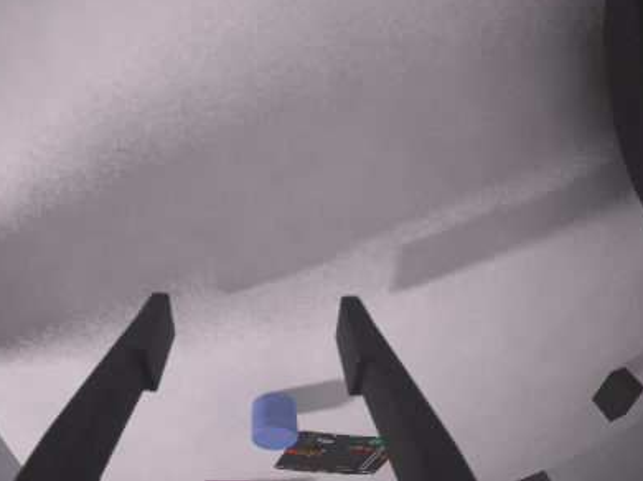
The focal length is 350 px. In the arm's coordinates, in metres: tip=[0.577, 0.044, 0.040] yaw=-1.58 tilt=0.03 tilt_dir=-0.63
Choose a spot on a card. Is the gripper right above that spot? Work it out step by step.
Card: at (333, 453)
Where the gripper would land: (255, 292)
Error right in the image ≈ 0.053 m
Error up in the image ≈ -0.142 m
Image right, in the arm's axes = (cos(yaw), sin(yaw)) = (cos(-1.58), sin(-1.58)) = (-0.009, -1.000)
Image up, in the arm's axes = (-sin(yaw), cos(yaw)) = (1.000, -0.009)
Move = error right × image right + error up × image up = 0.053 × (-0.009, -1.000) + (-0.142) × (1.000, -0.009) = (-0.142, -0.052) m
New position = tip + move = (0.577, 0.044) + (-0.142, -0.052) = (0.435, -0.008) m
Length of the move = √((-0.142)² + (-0.052)²) = 0.151 m
Lined up (within 0.02 m)? 0.151 ≥ 0.02, so no
